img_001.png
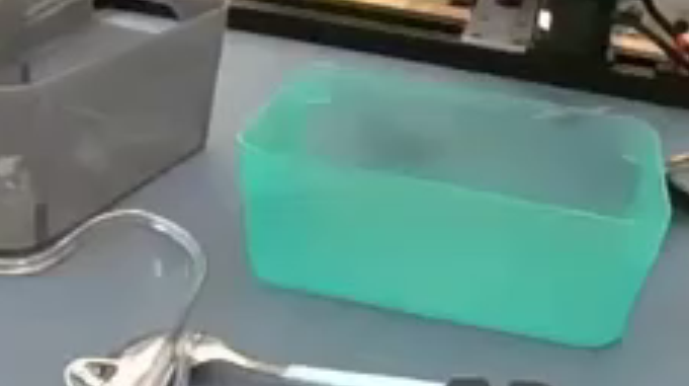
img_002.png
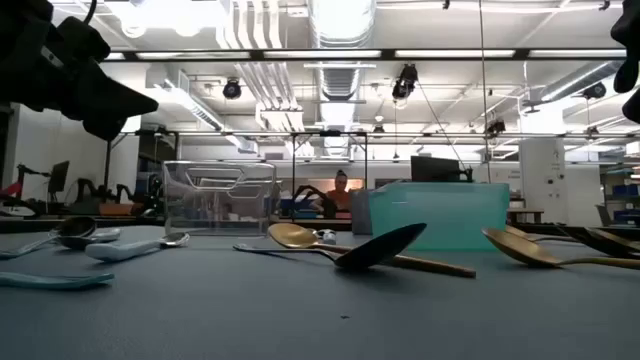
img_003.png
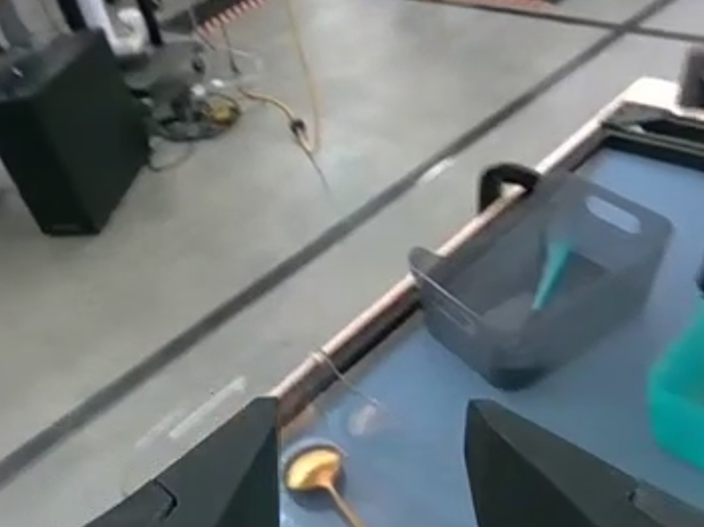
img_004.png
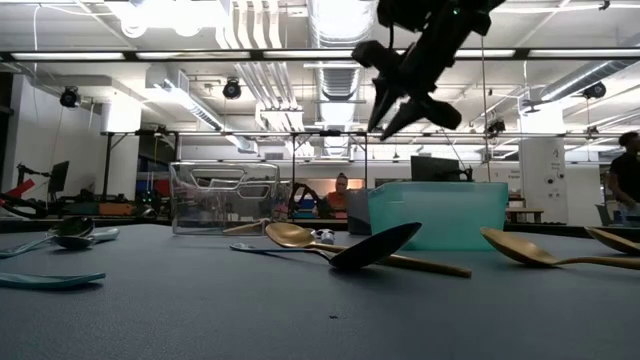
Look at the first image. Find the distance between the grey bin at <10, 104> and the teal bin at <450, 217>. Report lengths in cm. Estimated: 18.6 cm.
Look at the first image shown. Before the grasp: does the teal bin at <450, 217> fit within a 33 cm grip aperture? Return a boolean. True
